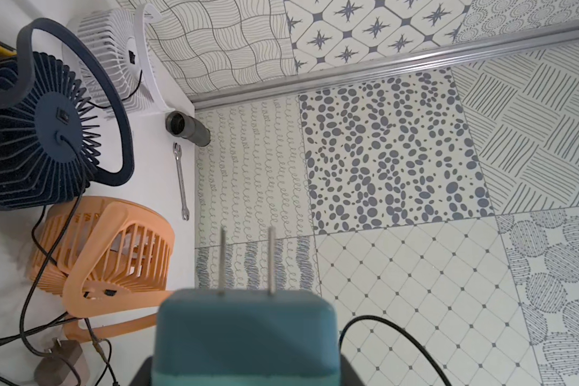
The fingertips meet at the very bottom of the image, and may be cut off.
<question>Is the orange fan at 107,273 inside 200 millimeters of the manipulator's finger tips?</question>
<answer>Nope</answer>
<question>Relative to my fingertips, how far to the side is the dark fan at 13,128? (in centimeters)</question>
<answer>Left 17.7 centimeters</answer>
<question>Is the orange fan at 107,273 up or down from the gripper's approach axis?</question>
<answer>Down</answer>
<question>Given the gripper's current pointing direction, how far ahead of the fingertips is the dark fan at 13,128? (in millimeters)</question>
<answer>199 millimeters</answer>
